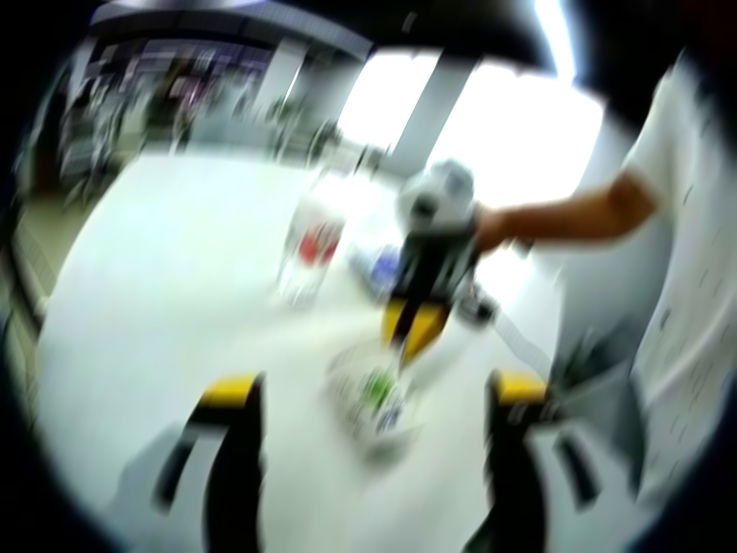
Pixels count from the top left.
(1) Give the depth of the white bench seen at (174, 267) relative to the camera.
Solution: roughly 232 mm
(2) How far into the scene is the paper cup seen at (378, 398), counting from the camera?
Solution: roughly 164 mm
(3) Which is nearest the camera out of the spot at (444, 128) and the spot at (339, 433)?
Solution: the spot at (339, 433)
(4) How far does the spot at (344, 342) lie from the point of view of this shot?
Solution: roughly 269 mm
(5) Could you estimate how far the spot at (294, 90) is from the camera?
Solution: roughly 4670 mm
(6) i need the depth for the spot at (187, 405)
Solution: roughly 129 mm
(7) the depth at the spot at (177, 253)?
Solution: roughly 251 mm
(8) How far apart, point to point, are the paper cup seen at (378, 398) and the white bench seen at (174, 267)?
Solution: roughly 287 mm
